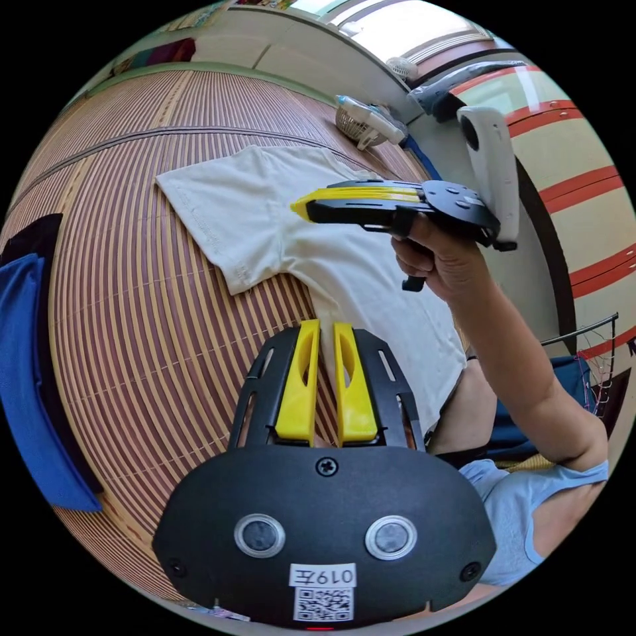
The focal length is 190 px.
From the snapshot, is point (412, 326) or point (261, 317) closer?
point (261, 317)

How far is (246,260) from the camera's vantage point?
0.684 feet

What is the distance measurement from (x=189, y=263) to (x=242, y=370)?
138mm

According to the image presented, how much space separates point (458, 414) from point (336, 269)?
738 mm

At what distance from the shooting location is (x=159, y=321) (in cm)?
14.9

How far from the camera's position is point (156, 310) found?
0.15 metres

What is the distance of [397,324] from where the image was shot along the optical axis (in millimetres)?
383

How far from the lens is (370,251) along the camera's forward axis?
36.2 cm

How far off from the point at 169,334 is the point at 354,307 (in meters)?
0.26

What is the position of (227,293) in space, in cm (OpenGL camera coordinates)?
(-10.8, 3.5, -19.9)

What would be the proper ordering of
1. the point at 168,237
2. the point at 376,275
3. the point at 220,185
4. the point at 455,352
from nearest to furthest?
1. the point at 168,237
2. the point at 220,185
3. the point at 376,275
4. the point at 455,352

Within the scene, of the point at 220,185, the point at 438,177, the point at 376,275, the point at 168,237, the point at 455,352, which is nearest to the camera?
the point at 168,237

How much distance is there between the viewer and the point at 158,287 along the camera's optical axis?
6.00 inches

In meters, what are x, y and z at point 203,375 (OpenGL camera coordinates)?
(-0.120, -0.053, -0.166)

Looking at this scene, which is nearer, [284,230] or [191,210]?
[191,210]

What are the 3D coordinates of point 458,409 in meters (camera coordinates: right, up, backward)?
(0.544, -0.338, -0.579)

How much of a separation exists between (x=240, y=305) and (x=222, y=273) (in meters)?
0.04

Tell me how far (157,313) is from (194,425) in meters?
0.12

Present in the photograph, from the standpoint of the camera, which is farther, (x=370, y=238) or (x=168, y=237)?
(x=370, y=238)

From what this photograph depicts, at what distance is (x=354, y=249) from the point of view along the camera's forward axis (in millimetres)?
329

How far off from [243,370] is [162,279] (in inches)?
5.40

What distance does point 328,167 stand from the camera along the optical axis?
34.8 cm

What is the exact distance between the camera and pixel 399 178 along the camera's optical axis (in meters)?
0.76
